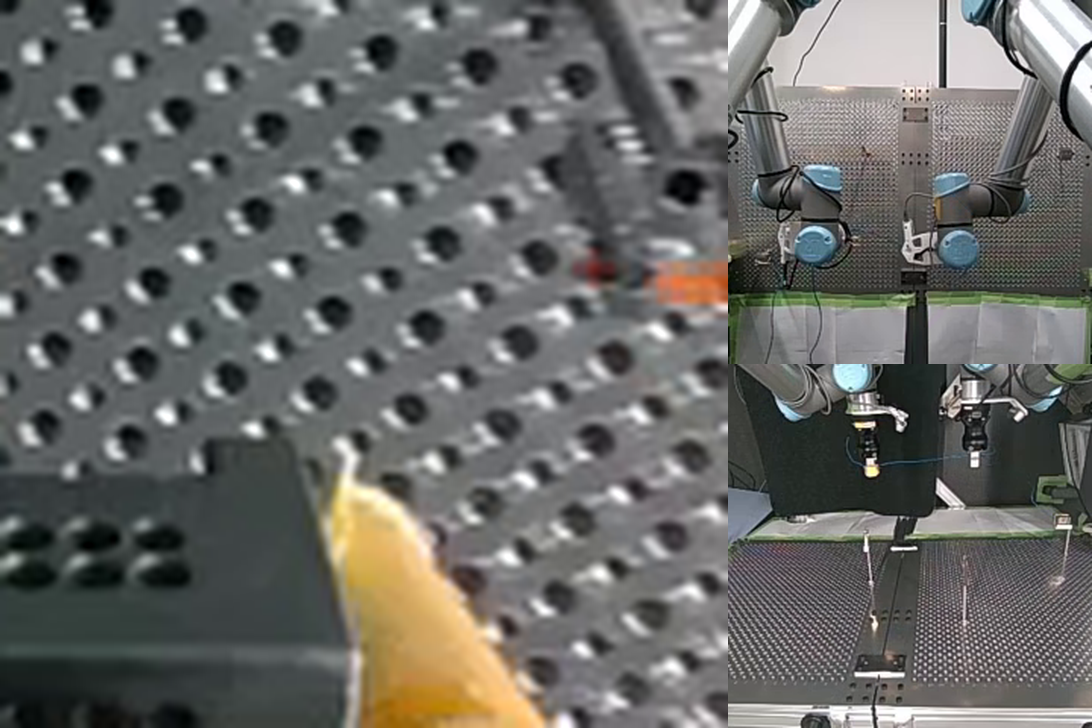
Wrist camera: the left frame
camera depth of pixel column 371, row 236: 18.4 inches
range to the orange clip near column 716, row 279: 11.8 inches
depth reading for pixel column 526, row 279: 18.6 inches
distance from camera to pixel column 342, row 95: 17.9 inches
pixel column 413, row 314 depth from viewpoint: 18.7 inches
